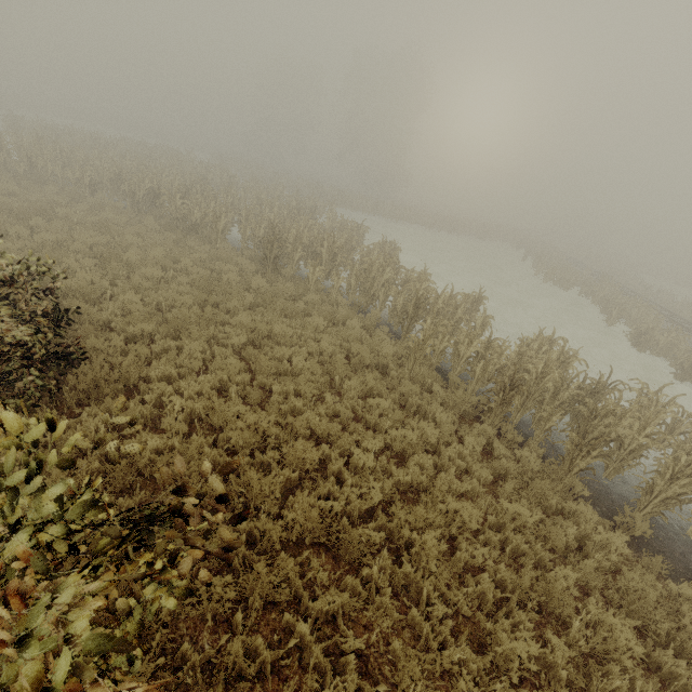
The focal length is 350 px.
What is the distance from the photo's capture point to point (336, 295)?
1275cm

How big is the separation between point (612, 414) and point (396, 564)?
6410 mm

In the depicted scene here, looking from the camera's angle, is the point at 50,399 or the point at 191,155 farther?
the point at 191,155

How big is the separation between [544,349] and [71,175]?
74.7 feet

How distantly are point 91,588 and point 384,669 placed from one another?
397 centimetres

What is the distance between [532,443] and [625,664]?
13.4 feet

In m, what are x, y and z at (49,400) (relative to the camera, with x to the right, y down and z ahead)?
(-5.16, 0.95, 6.02)

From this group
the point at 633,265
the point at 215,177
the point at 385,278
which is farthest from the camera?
the point at 633,265

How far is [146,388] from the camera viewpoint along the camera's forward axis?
22.0ft

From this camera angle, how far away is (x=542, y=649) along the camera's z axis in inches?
167

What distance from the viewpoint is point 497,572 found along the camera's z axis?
512cm

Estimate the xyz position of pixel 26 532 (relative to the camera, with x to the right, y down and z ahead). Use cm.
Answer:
(-149, 87, 161)

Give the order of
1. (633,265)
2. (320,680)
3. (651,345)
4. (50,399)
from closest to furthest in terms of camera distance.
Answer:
(320,680)
(50,399)
(651,345)
(633,265)

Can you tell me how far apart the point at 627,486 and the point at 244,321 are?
1005 centimetres

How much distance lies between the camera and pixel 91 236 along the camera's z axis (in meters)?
12.8

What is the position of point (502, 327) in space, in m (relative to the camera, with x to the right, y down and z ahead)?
(7.38, -0.89, 16.34)

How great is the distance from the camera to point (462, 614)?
15.2ft

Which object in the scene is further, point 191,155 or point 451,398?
point 191,155

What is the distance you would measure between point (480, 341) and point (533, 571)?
588 centimetres

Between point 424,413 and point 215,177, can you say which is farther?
point 215,177

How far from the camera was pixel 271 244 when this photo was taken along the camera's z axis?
13.2m
